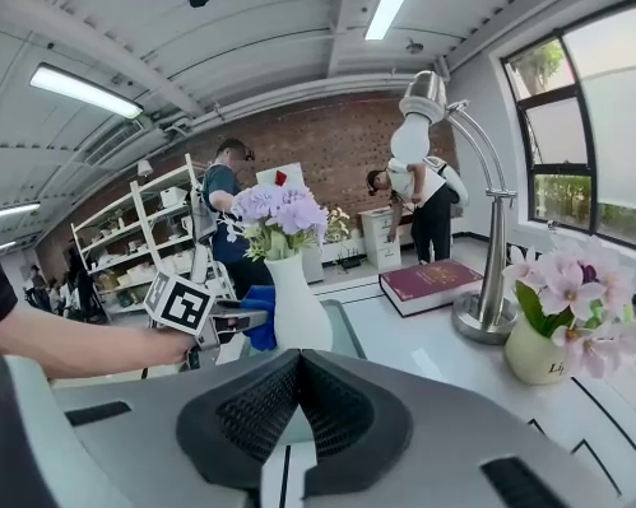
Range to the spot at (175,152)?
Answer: About 2.42 meters.
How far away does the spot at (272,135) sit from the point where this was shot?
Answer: About 2.48 meters.
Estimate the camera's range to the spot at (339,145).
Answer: About 2.57 meters.
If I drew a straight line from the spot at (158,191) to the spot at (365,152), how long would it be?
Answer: About 3.14 meters.
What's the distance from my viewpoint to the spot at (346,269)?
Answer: About 2.70 meters.
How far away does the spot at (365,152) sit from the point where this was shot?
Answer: About 2.60 meters.
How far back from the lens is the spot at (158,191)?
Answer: About 2.32 meters.
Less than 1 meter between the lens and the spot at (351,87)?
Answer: Nope.
